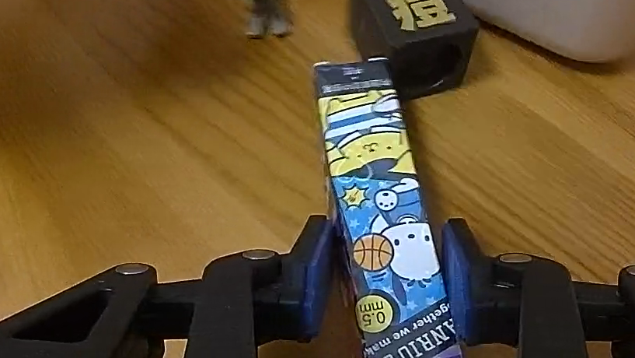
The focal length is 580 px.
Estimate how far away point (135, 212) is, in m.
0.165
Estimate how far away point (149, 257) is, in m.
0.157
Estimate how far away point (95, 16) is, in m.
0.212
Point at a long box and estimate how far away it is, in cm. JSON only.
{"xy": [413, 355], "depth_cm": 11.3}
